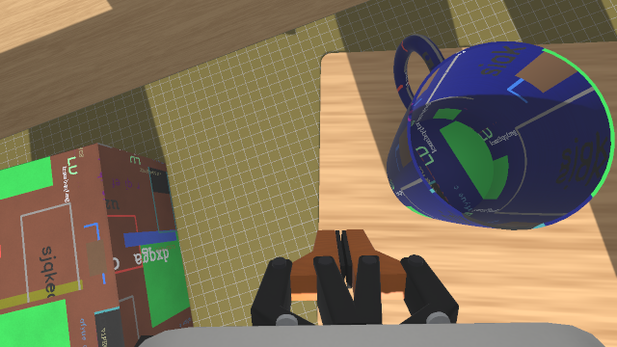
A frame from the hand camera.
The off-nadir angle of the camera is 10 degrees.
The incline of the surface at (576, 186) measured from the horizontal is 89 degrees.
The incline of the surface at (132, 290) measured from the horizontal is 90 degrees.
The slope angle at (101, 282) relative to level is 0 degrees.
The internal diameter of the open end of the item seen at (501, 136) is 91 millimetres.
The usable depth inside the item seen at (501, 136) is 106 millimetres.
